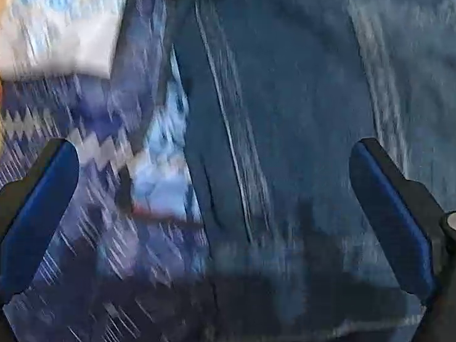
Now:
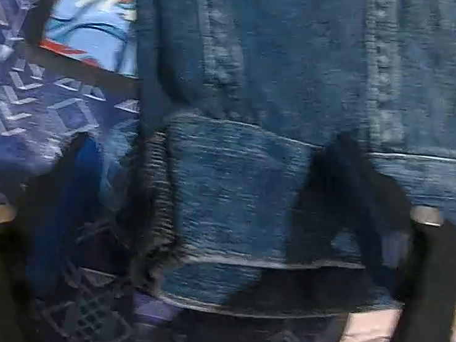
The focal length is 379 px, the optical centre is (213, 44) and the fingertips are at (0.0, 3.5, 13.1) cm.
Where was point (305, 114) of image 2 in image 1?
[328, 218]
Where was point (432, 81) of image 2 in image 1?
[442, 156]
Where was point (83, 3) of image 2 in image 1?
[153, 178]
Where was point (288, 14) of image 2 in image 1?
[305, 138]
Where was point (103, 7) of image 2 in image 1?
[168, 175]
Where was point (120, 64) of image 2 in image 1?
[189, 213]
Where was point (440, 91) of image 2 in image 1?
[451, 162]
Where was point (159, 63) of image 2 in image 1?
[213, 207]
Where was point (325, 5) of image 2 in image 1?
[337, 117]
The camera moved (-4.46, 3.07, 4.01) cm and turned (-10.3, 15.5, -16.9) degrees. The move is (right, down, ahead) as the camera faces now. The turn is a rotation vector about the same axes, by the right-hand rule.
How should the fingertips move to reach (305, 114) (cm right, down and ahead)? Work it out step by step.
In image 1: (328, 218)
Lens distortion: significant, but it mostly cancels in the depth
With the camera's turn undone = (328, 218) rotated by (10.3, -15.5, 16.9) degrees = (179, 147)
Parallax in x = 179 - 305 = -126 px
Pixels from centre = 179 - 213 = -34 px
Depth = (focal length × move right - pixels from centre × move ahead) / parallax = (379 × (-4.46) - (-34) × 4.01) / (-126) = (-1690.34 - (-136.34)) / (-126) = -1554 / (-126) = 12.3 cm
Right of the camera = (x - centre x) × depth / focal length = (305 - 213) × 12.3 / 379 = 3.0 cm
Down from the camera = (y - centre y) × depth / focal length = (114 - 44) × 12.3 / 379 = 2.3 cm
From the fingertips = (right, down, depth) - fingertips = (3.0, 2.3, 12.3) - (0.0, 3.5, 13.1) = (3.0, -1.2, -0.8) cm
Between the fingers? maybe
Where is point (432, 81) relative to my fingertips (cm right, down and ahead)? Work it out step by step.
In image 1: (442, 156)
Lens distortion: significant, but it mostly cancels in the depth
With the camera's turn undone = (442, 156) rotated by (10.3, -15.5, 16.9) degrees = (288, 117)
Parallax in x = 288 - 432 = -144 px
Pixels from centre = 288 - 213 = 75 px
Depth = (focal length × move right - pixels from centre × move ahead) / parallax = (379 × (-4.46) - 75 × 4.01) / (-144) = (-1690.34 - 300.75) / (-144) = -1991.09 / (-144) = 13.8 cm
Right of the camera ≈ 9.1 cm
Down from the camera ≈ 1.5 cm
From the fingertips = (right, down, depth) - fingertips = (9.1, 1.5, 13.8) - (0.0, 3.5, 13.1) = (9.1, -2.0, 0.7) cm
Between the fingers? no
